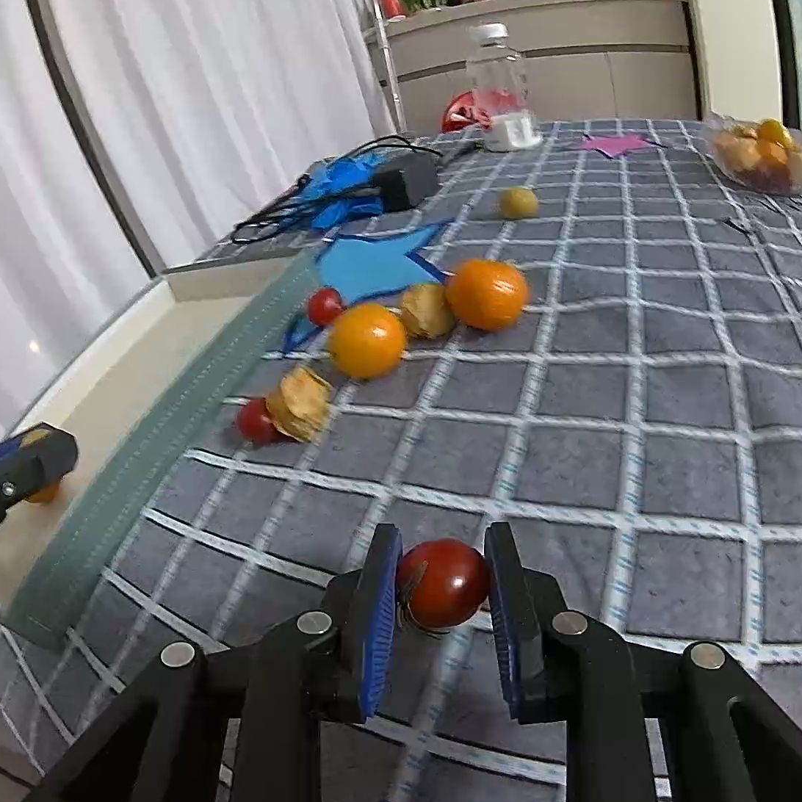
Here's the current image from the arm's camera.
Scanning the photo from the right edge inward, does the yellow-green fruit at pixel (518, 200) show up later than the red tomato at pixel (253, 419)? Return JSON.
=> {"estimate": "no"}
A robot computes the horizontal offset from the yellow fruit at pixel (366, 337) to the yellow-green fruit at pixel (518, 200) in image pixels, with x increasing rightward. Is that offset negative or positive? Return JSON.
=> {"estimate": "positive"}
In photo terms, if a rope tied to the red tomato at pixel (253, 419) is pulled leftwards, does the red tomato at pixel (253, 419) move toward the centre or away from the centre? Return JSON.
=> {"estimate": "away from the centre"}
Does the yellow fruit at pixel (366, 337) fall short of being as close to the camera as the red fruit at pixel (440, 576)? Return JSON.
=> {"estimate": "yes"}
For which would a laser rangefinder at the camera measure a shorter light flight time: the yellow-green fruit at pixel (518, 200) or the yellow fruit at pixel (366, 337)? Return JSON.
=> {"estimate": "the yellow fruit"}
